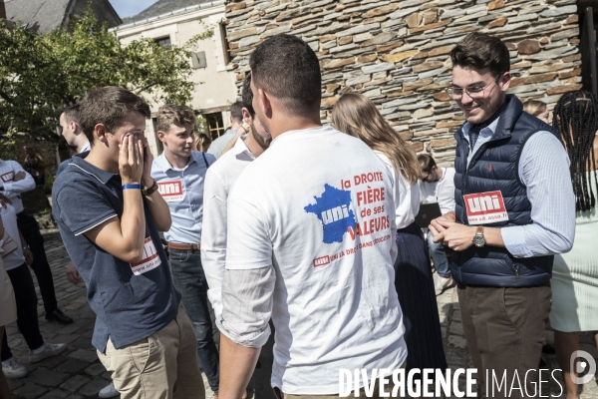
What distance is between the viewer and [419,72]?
5324mm

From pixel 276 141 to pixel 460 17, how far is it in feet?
15.2

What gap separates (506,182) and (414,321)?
40.1 inches

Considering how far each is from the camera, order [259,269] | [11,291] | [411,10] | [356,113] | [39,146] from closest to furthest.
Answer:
[259,269]
[356,113]
[11,291]
[411,10]
[39,146]

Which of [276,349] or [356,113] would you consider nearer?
[276,349]

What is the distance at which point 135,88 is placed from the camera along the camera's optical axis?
46.0 ft

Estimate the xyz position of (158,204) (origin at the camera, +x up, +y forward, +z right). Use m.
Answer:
(-0.03, 2.20, -0.72)

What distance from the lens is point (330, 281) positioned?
4.29 feet

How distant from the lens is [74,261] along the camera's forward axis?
1.92 meters

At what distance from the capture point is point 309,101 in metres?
1.37

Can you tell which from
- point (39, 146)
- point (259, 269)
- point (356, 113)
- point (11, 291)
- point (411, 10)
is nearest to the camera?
point (259, 269)

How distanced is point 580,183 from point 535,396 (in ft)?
3.85

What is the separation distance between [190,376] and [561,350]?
222cm

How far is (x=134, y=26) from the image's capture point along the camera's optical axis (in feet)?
58.4

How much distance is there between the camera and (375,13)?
212 inches

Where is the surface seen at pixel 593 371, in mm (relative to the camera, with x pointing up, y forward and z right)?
(-1195, 2982, 2048)

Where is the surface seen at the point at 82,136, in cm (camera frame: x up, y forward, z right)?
(49, 330, -167)

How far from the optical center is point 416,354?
98.7 inches

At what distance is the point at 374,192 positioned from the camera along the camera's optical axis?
4.71 ft

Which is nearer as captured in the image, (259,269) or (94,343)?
(259,269)

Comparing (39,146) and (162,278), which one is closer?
(162,278)

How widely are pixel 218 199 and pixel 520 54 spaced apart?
14.3 ft

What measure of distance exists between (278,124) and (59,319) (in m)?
4.72
